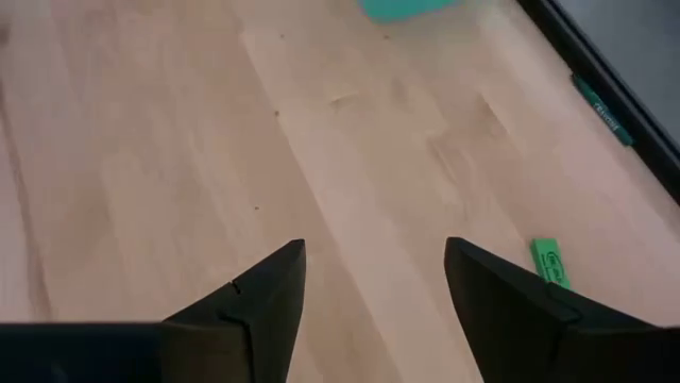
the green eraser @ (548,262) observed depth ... 11 inches.
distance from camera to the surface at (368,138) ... 12 inches.
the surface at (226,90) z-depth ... 11 inches.
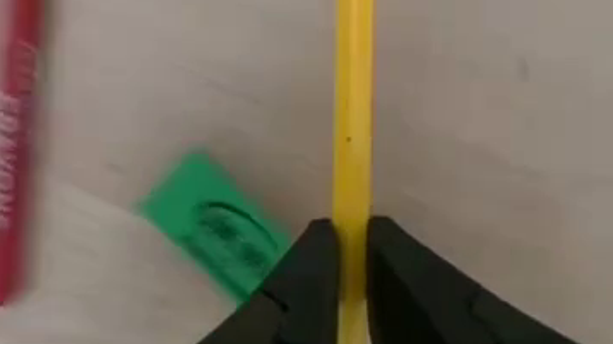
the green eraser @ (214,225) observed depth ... 5 inches.
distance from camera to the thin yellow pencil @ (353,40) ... 5 inches.
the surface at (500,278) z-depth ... 5 inches.
